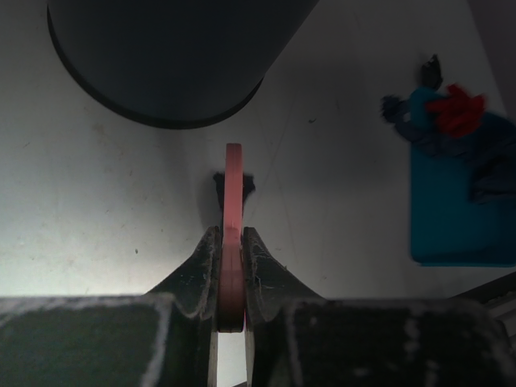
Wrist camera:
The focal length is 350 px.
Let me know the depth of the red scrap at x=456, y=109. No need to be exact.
Roughly 239 millimetres
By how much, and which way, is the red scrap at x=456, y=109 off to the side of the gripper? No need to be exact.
Right by 153 millimetres
